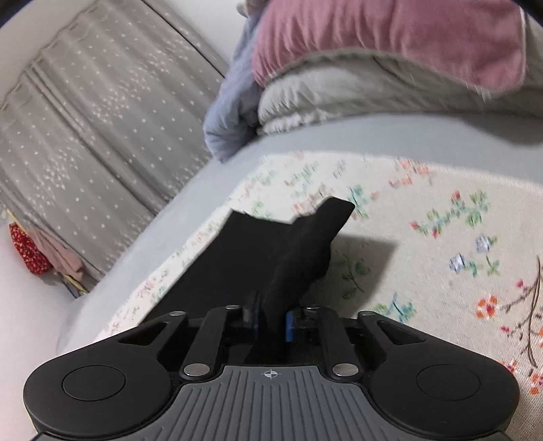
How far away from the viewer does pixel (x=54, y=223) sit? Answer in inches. 63.2 in
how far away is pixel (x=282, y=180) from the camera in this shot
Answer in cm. 32.9 cm
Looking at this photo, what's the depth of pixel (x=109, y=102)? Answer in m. 1.529 m
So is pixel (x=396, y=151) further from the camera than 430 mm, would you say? no
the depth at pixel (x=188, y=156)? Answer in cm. 191.1 cm
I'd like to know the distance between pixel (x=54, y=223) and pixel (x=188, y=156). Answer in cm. 136.6 cm
